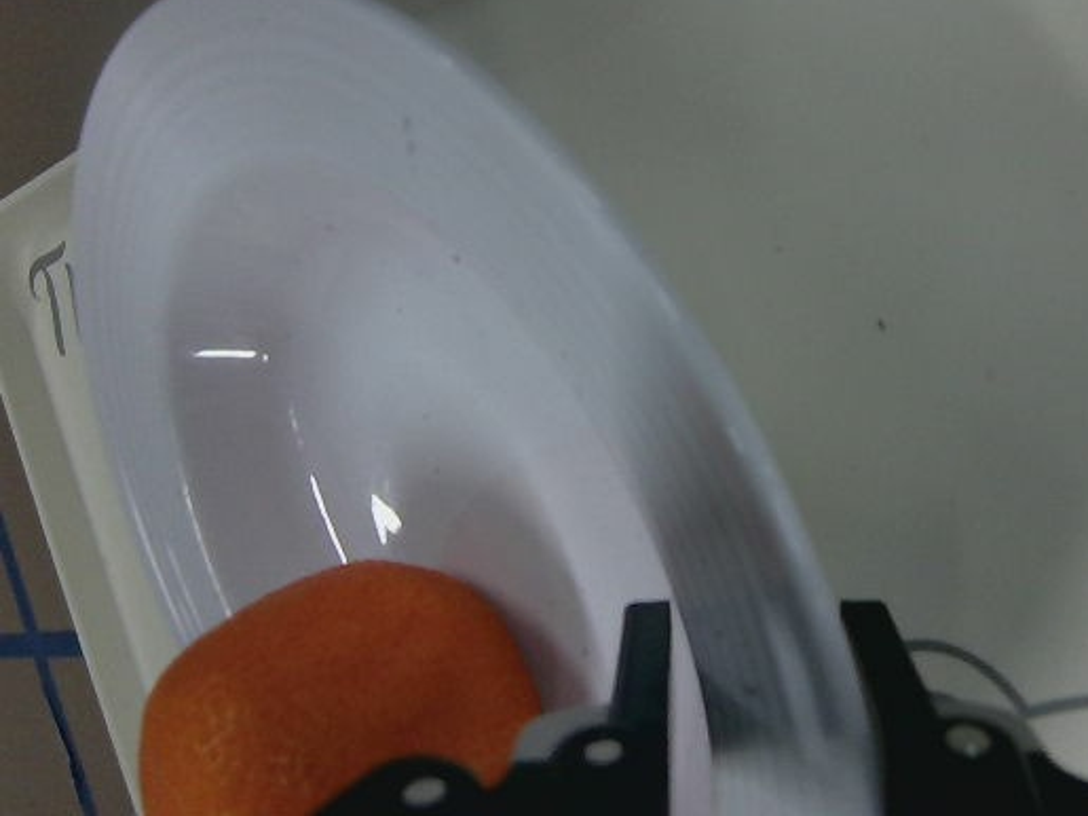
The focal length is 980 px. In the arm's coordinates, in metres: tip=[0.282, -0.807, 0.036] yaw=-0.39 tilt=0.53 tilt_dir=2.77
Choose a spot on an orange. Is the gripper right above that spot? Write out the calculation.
Orange: pixel (364, 666)
Where the gripper would land: (752, 662)
Error right in the image ≈ -0.071 m
Error up in the image ≈ -0.009 m
Image right, in the arm's axes = (cos(yaw), sin(yaw)) = (cos(-0.39), sin(-0.39)) = (0.925, -0.380)
Image up, in the arm's axes = (-sin(yaw), cos(yaw)) = (0.380, 0.925)
Move = error right × image right + error up × image up = -0.071 × (0.925, -0.380) + (-0.009) × (0.380, 0.925) = (-0.069, 0.019) m
New position = tip + move = (0.282, -0.807) + (-0.069, 0.019) = (0.213, -0.788) m
Distance to move = √((-0.069)² + 0.019²) = 0.072 m
Lined up (within 0.02 m)? 0.072 ≥ 0.02, so no
